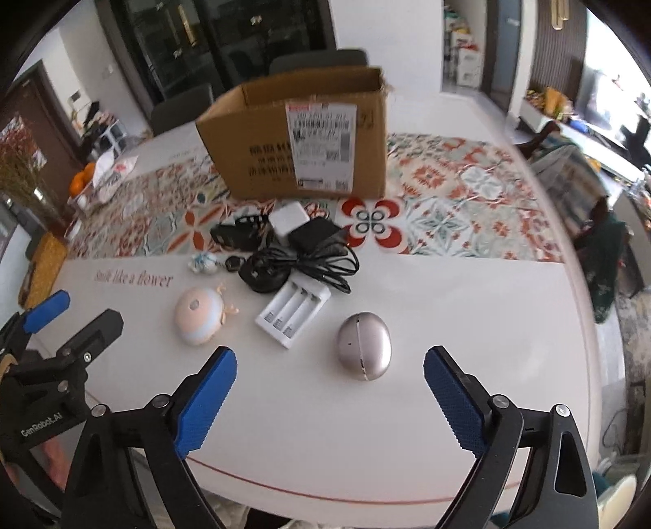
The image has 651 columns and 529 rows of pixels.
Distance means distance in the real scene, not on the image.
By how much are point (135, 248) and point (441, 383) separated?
20.18 inches

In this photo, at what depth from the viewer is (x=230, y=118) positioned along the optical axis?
0.23 meters

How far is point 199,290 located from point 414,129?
1.568 ft

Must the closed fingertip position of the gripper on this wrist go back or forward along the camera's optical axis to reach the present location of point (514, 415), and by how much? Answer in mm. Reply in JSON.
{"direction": "back", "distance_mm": 73}

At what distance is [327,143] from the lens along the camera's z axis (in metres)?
0.25

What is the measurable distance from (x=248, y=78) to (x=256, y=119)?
5.340 feet

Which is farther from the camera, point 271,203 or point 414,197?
point 271,203

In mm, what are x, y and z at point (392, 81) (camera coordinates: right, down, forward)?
(376, -1188, 1121)

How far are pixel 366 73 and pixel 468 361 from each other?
39.4 centimetres

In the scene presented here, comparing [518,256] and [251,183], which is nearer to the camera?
[518,256]

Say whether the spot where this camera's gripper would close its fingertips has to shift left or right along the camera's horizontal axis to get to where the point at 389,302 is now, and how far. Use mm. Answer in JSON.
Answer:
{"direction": "right", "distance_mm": 62}

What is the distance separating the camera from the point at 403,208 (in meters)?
0.32

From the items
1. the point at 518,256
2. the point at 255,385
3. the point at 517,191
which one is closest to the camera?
the point at 255,385

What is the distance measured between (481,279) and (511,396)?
0.446ft

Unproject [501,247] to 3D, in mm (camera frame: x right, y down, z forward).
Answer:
(222, -43, 266)

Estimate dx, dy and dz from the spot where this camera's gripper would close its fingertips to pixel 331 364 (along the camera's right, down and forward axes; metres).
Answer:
(0.001, 0.045, 0.104)

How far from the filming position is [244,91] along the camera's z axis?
312 mm

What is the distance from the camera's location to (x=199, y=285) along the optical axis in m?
0.30

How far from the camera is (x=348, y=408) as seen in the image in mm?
211

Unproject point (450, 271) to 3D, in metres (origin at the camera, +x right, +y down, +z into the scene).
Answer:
(0.138, -0.010, 0.262)

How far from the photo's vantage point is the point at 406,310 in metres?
0.25

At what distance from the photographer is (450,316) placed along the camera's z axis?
0.24m

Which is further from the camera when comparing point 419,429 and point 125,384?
point 125,384

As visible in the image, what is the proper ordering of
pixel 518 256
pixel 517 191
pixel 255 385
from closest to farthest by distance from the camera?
pixel 255 385
pixel 518 256
pixel 517 191

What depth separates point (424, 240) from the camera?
0.29 meters

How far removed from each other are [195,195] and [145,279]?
18.5 centimetres

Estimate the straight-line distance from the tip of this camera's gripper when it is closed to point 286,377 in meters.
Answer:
0.13
